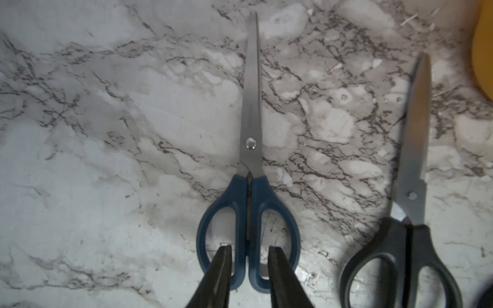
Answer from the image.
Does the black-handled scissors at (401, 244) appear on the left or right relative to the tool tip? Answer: right
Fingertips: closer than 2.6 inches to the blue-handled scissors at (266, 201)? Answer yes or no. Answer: yes
